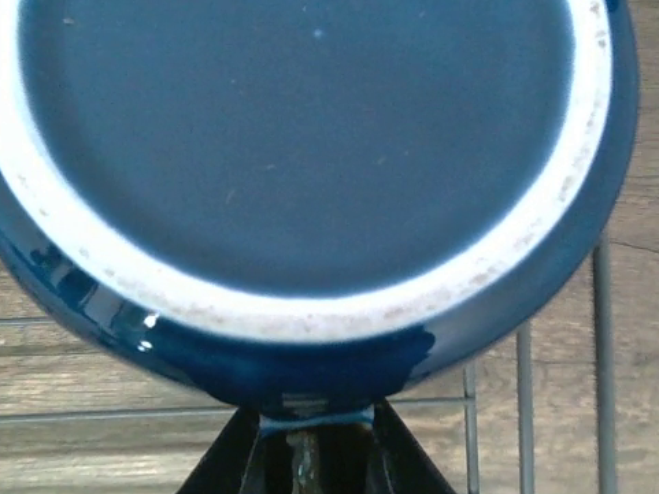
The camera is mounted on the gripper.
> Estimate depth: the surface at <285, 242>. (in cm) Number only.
6.6
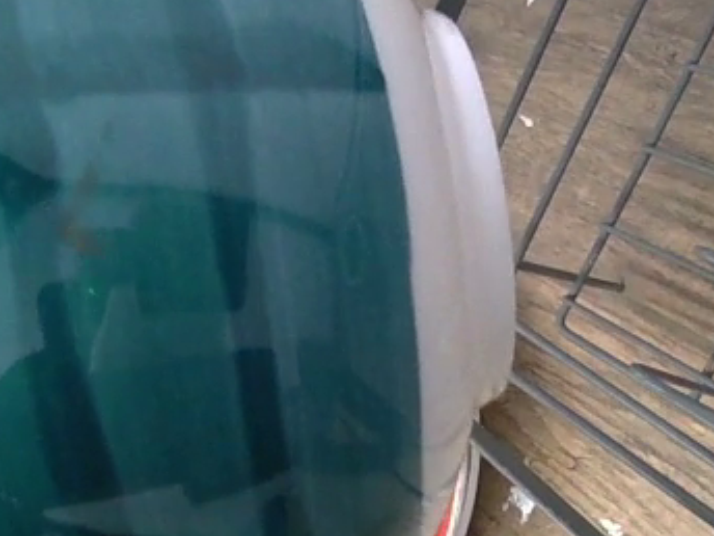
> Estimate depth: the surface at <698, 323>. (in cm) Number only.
28.4
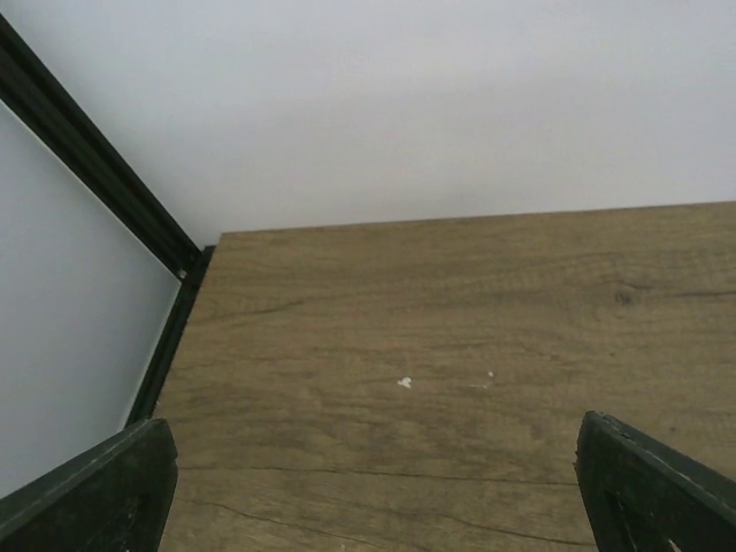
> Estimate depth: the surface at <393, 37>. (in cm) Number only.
29.1
